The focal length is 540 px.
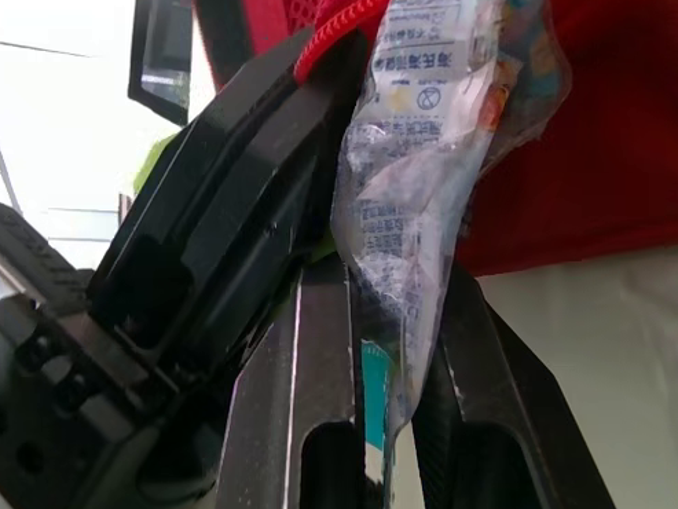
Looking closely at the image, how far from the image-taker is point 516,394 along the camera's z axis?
6.1cm

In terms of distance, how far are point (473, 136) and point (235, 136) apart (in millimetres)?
36

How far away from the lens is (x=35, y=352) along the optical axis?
0.089m

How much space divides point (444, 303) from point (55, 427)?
66 mm

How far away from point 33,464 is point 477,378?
76 millimetres

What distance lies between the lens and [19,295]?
93mm

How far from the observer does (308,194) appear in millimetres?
84

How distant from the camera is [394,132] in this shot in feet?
0.241

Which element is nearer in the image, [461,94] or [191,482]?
[461,94]

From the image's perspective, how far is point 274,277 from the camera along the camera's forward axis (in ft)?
0.278

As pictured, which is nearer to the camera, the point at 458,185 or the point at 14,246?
the point at 458,185

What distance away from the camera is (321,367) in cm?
6.1

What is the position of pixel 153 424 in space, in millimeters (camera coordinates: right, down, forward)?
(-30, 28, 87)

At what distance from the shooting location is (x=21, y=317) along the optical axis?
0.089m

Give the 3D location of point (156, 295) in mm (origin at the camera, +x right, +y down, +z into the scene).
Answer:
(-32, 7, 92)

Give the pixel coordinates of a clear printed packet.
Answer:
(443,101)

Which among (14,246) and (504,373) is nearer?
(504,373)

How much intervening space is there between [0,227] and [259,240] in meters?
0.061
